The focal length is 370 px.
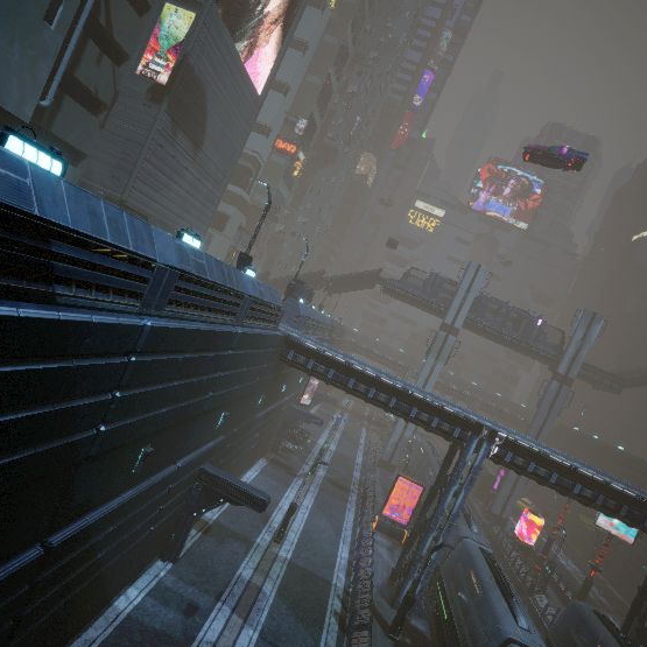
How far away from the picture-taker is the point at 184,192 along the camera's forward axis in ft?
87.1

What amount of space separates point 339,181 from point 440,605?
220ft

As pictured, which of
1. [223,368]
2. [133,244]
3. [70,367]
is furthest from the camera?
[223,368]

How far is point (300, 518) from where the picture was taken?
26.4 metres

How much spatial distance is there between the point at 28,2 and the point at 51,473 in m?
18.2

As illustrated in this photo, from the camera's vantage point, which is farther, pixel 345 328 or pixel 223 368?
pixel 345 328

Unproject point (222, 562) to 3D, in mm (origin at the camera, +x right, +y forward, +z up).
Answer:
(-5239, 19283, -12448)

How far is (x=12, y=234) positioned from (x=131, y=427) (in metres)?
6.19

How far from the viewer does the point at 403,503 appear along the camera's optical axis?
36.9m

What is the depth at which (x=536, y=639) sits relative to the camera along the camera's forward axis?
24900mm

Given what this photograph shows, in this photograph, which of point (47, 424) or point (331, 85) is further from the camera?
point (331, 85)

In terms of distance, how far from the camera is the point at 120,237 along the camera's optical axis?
26.9ft

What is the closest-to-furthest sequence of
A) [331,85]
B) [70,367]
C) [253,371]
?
[70,367] → [253,371] → [331,85]

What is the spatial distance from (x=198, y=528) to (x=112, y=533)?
404 inches

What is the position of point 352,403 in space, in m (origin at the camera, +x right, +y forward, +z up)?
(6.15, 76.44, -16.74)

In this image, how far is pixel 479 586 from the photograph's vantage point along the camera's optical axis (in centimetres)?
1823

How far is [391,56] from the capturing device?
69.6 meters

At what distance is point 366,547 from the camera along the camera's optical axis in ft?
82.1

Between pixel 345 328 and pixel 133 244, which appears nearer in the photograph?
pixel 133 244

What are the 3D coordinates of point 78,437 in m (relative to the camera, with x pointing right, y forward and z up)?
(-5.47, 8.59, -2.58)

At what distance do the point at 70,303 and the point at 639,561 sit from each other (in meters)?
53.8

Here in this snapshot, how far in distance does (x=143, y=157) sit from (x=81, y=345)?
18082mm

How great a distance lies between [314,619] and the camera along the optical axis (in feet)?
59.0
